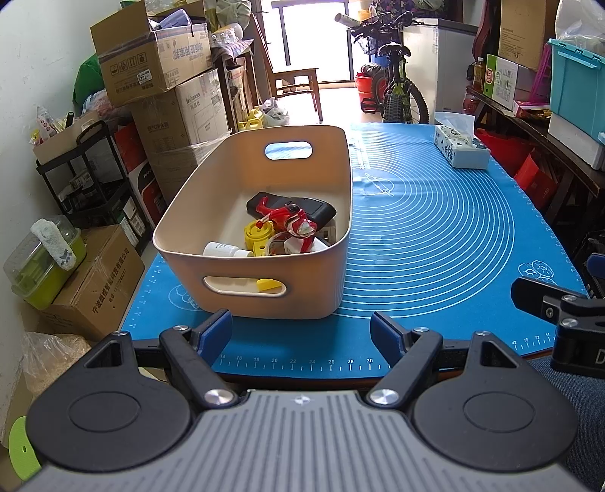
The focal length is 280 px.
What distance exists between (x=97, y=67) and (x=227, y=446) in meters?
1.448

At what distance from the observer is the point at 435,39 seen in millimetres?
1111

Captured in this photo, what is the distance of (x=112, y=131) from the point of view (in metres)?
0.861

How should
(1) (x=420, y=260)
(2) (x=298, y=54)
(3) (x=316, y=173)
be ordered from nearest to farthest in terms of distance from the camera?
(1) (x=420, y=260) → (3) (x=316, y=173) → (2) (x=298, y=54)

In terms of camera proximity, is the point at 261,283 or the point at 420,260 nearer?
the point at 261,283

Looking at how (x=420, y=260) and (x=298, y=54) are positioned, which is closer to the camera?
(x=420, y=260)

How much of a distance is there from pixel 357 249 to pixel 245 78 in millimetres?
1858

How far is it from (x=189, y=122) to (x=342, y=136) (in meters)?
0.795

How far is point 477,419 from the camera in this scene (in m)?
0.045

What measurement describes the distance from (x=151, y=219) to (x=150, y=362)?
1.266m

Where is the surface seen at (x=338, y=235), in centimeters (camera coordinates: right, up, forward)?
(4.7, 1.6, 38.9)

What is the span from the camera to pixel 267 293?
0.261m

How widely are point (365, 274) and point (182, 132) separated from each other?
36.84 inches

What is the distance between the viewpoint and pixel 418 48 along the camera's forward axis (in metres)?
1.378

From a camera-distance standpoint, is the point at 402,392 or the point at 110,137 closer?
the point at 402,392

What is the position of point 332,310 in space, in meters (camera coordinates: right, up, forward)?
(0.029, -0.067, 0.291)

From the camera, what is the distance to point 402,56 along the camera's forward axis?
33.88 inches

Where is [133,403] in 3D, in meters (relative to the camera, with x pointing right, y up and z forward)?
(-0.041, -0.037, 0.050)

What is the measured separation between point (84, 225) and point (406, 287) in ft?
4.019

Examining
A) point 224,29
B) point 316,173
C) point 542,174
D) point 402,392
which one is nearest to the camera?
point 402,392

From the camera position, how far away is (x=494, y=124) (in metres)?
1.096

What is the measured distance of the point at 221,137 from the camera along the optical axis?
4.018 ft

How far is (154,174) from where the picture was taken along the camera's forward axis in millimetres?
1089
